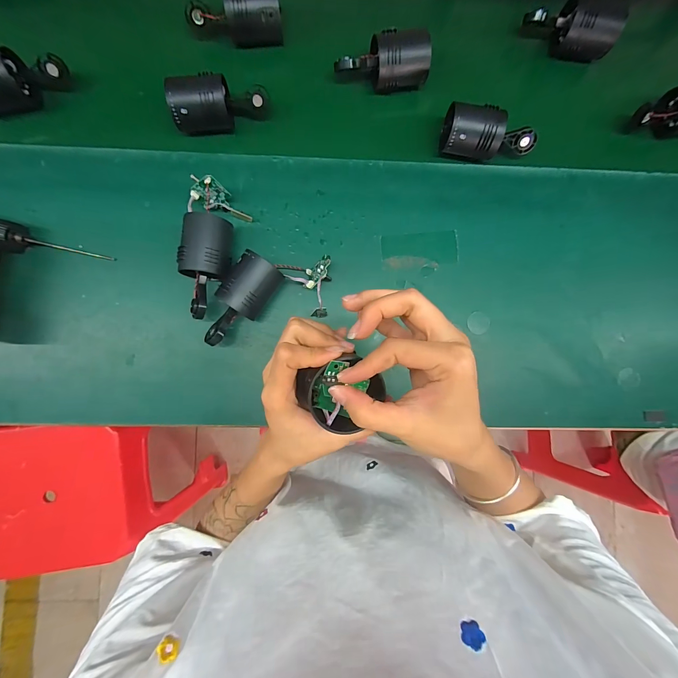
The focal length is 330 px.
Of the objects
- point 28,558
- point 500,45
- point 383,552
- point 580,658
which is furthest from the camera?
point 500,45

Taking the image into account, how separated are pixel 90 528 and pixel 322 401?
2.336ft

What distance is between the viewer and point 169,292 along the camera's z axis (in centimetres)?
41.2

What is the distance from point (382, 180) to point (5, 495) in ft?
2.946

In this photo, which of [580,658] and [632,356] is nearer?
[580,658]

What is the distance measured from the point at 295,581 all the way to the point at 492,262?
0.412 metres

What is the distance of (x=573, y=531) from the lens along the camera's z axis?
0.948 ft

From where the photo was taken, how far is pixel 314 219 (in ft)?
1.386

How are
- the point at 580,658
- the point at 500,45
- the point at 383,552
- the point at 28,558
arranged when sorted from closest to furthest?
the point at 580,658
the point at 383,552
the point at 28,558
the point at 500,45

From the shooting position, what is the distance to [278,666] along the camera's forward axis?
0.182 m

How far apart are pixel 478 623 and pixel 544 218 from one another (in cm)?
45.1

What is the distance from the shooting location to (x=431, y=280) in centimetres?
42.5

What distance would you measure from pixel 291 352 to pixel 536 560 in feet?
0.771

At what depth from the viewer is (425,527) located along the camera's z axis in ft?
0.833

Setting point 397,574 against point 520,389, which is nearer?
point 397,574

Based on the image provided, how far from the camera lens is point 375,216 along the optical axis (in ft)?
1.393

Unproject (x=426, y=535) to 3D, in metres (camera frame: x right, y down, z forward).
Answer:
(0.066, 0.149, 0.246)

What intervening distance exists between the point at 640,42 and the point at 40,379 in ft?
4.336

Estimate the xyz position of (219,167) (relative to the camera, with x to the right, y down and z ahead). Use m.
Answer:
(-0.158, -0.227, 0.429)

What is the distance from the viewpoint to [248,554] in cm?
25.2

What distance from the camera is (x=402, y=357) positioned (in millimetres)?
197

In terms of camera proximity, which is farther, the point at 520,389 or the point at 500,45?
the point at 500,45

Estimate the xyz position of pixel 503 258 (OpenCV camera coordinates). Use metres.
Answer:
(0.218, -0.107, 0.432)
